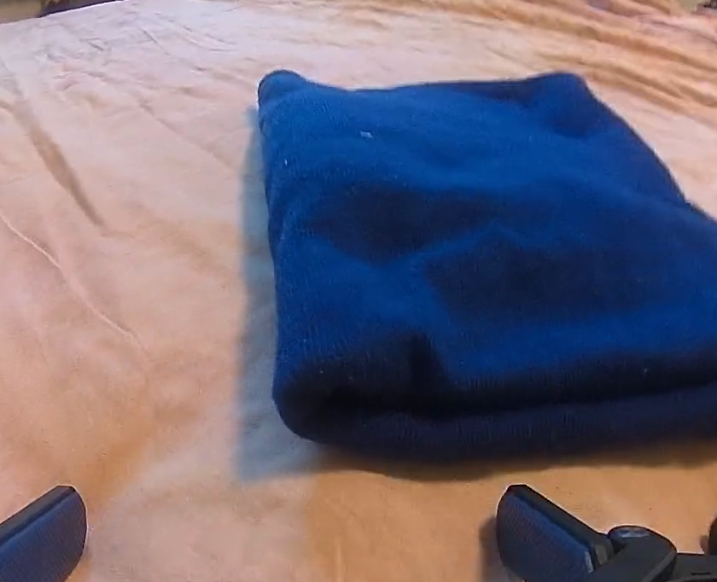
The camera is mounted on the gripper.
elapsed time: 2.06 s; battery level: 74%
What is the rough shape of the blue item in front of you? Roughly rectangular
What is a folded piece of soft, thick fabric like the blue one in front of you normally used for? It is normally used for keeping someone warm.
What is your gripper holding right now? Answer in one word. Nothing
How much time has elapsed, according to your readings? 2.06 s
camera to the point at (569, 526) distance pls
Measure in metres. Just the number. 0.109
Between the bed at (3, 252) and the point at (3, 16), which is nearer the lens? bed at (3, 252)
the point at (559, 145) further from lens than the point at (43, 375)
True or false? true
